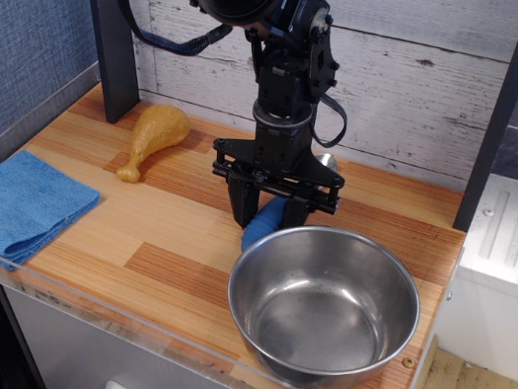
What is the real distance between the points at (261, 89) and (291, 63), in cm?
2.5
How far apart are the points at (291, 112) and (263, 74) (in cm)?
3.0
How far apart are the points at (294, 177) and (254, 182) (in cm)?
4.1
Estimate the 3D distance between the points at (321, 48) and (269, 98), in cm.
4.8
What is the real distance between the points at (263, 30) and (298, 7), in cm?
2.3
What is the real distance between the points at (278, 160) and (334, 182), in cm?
4.2
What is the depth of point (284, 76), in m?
0.375
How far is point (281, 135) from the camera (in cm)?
40.7
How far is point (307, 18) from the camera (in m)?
0.333
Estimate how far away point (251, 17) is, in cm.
29.2
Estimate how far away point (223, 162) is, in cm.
46.4
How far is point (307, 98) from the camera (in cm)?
39.1
